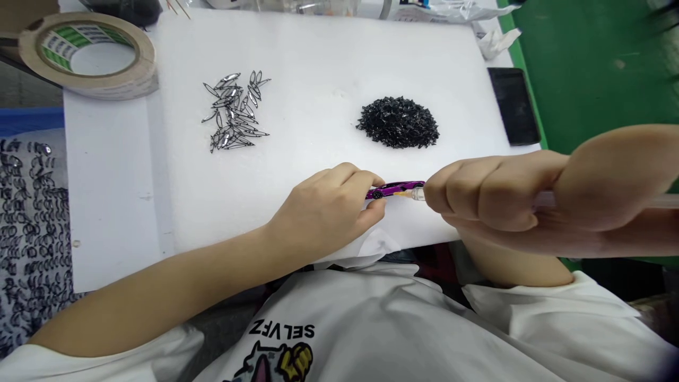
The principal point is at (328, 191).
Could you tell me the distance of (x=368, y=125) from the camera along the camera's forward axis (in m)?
0.197

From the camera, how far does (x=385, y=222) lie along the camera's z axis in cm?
18.9

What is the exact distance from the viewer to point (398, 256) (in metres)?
0.344

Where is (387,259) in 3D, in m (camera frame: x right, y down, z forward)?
(0.117, 0.177, 0.331)

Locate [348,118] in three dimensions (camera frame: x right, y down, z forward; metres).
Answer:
(0.024, -0.116, 0.199)

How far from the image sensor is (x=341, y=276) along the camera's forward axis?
0.777ft

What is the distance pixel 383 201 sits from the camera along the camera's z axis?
155mm

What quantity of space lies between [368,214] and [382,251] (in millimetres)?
78

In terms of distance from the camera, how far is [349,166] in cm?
14.3

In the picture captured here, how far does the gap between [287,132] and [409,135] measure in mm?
141

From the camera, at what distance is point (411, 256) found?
363 millimetres

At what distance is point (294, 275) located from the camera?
239mm

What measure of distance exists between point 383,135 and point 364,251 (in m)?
0.176

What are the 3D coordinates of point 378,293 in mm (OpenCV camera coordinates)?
(76, 204, 253)

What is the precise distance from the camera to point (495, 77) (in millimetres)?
244
